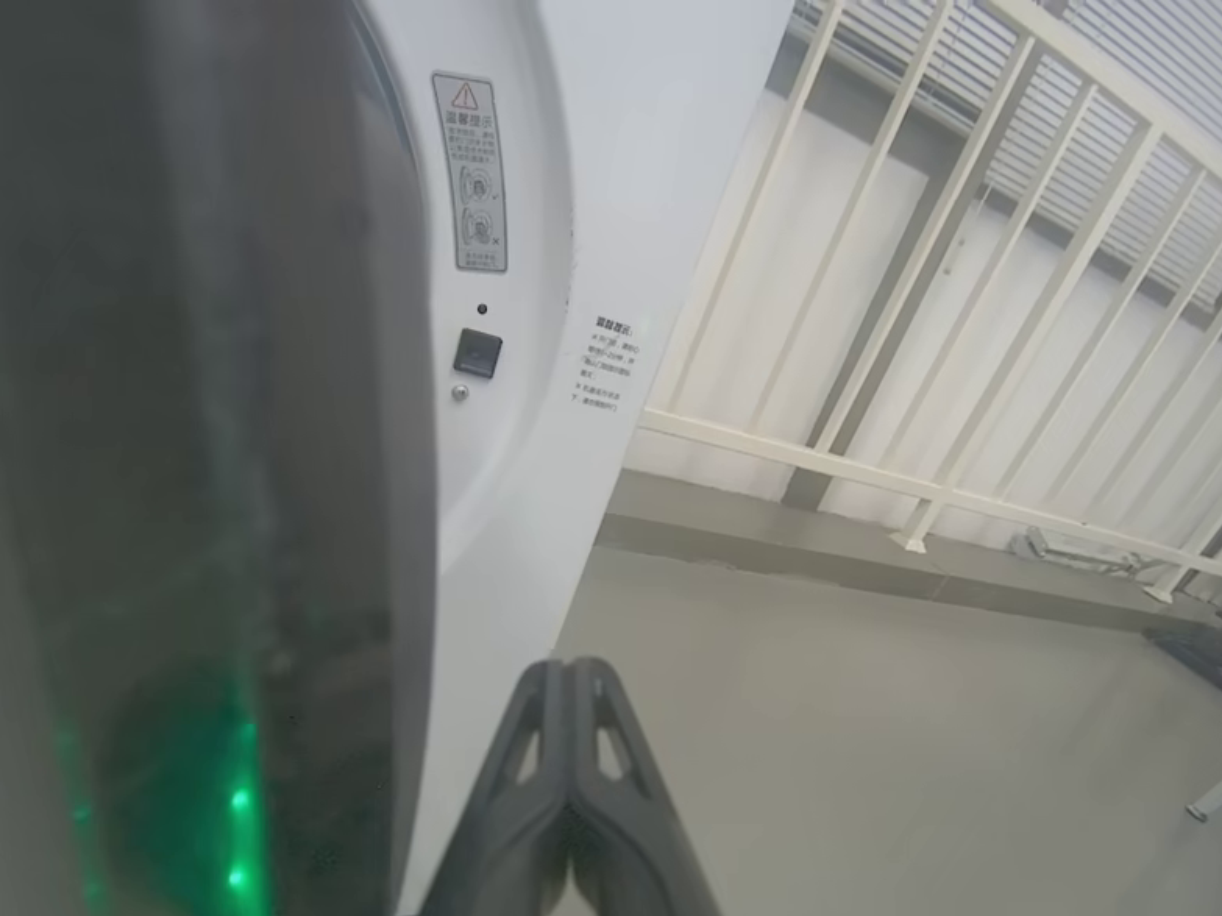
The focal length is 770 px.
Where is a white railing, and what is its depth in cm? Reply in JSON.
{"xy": [1172, 395], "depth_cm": 168.4}
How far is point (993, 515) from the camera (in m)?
1.69
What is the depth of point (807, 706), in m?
1.13
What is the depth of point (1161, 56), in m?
1.44
